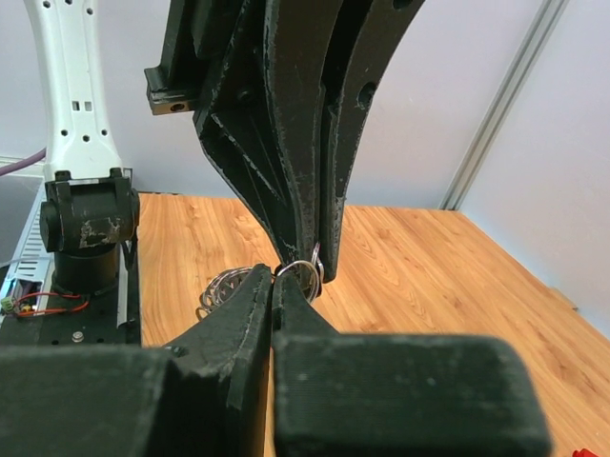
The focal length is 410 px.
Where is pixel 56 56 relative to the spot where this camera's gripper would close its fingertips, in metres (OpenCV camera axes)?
(-0.210, -0.170, 0.203)

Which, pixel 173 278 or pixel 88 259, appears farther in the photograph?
pixel 173 278

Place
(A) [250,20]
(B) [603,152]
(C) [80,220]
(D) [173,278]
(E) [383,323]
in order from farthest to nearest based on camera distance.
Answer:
(B) [603,152]
(E) [383,323]
(D) [173,278]
(C) [80,220]
(A) [250,20]

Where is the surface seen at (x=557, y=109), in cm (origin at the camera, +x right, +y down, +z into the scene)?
(47.1, -22.2, 77.5)

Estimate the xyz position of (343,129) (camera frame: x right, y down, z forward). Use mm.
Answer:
(13, -34, 142)

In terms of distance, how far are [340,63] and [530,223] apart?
0.81 meters

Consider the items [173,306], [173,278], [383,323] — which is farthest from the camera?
[383,323]

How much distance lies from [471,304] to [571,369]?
0.15 m

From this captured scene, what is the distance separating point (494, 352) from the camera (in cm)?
3.6

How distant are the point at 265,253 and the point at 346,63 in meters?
0.50

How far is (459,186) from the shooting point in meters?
0.96

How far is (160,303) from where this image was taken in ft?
1.56

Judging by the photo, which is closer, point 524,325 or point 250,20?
point 250,20

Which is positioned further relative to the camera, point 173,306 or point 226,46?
point 173,306

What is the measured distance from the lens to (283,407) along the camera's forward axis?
31 mm

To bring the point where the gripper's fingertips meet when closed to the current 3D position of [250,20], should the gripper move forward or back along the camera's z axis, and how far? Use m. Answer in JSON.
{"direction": "back", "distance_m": 0.032}

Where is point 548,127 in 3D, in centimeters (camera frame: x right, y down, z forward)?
(46.3, -19.3, 78.9)

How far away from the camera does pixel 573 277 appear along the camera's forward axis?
2.416 ft

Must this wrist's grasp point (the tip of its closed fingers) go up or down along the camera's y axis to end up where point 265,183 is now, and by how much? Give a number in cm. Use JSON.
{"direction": "up", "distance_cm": 3.5}

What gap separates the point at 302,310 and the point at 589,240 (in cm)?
78.6

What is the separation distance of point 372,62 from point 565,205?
2.531 feet

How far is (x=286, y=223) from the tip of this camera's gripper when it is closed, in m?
0.02

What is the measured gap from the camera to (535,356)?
0.58 metres

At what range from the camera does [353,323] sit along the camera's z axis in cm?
53.8

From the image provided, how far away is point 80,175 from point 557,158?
0.79 metres

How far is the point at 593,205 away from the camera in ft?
2.33

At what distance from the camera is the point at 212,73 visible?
14.4 centimetres
